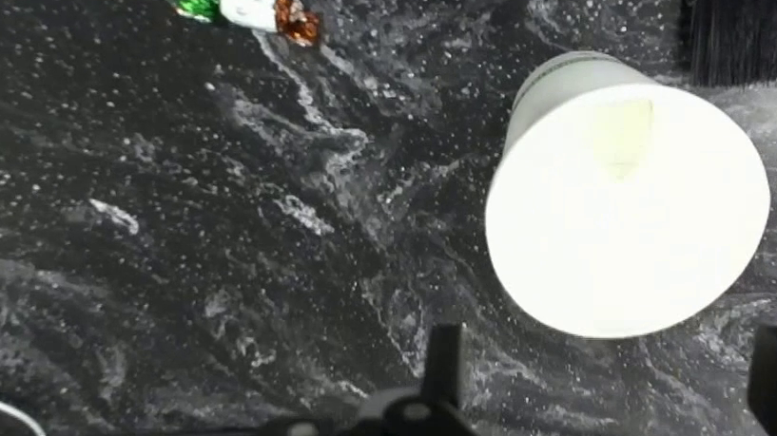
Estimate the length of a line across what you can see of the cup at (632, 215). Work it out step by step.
Actual size ≈ 7.9 cm
Endpoints: (502, 156), (745, 267)
Size in the image = sqrt((745 - 502)^2 + (267 - 156)^2) = 267 px
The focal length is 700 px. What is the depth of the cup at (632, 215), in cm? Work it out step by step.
Distance = focal length * actual size / size in the image = 700 * 7.9 / 267 = 20.7 cm
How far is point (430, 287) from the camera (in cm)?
35.1
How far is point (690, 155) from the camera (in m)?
0.203
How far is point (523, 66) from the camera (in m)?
0.300
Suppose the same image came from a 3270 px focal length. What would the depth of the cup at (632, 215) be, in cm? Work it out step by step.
Distance = focal length * actual size / size in the image = 3270 * 7.9 / 267 = 96.8 cm
